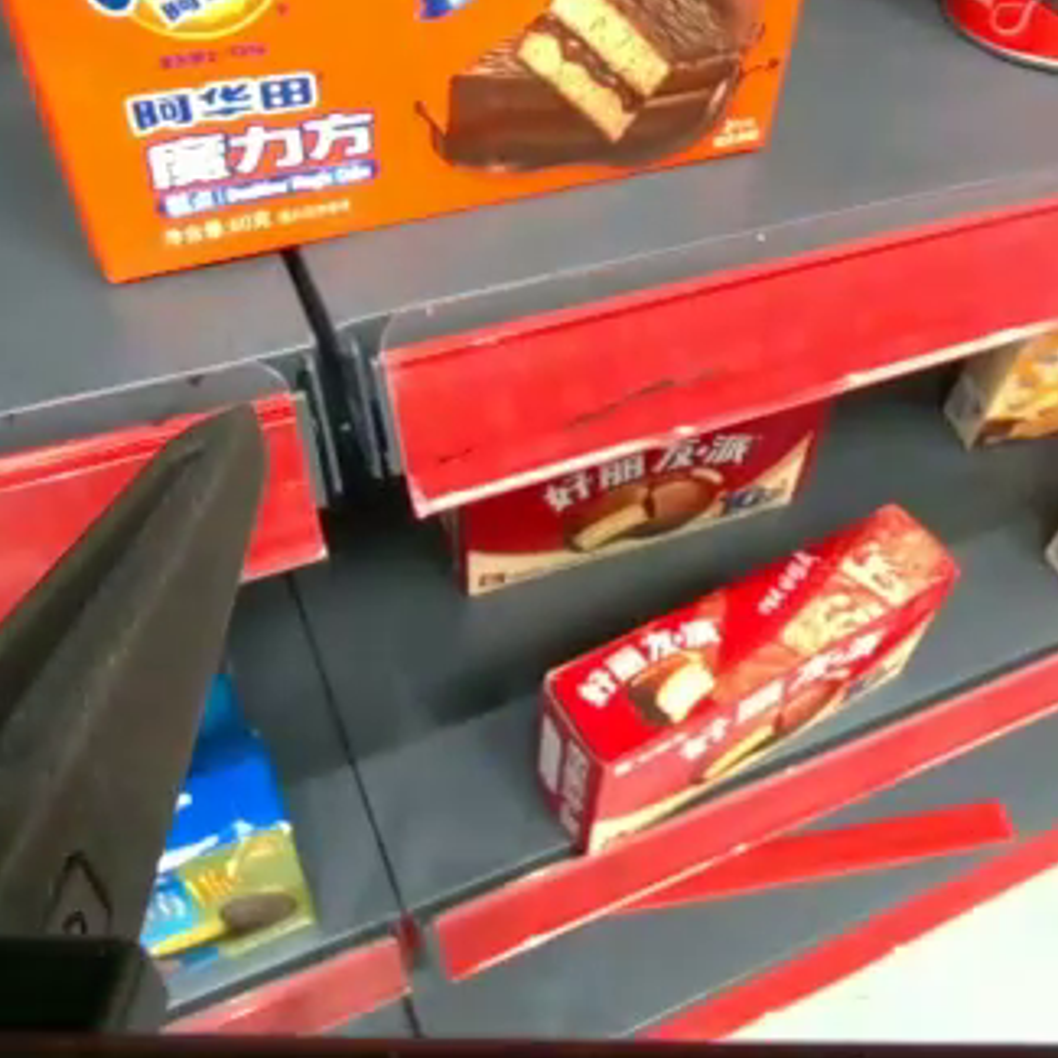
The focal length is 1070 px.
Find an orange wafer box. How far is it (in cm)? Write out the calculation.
Location: (395, 56)
Opposite edges: (34, 87), (779, 87)
Apparent size = 779 − 34 = 745 px
Physical size ≈ 17.5 cm
Distance = focal length × physical size / apparent size = 1070 × 17.5 / 745 = 25.1 cm
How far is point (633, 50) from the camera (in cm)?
25.5
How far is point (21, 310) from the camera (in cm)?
23.5
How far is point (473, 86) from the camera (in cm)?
24.4
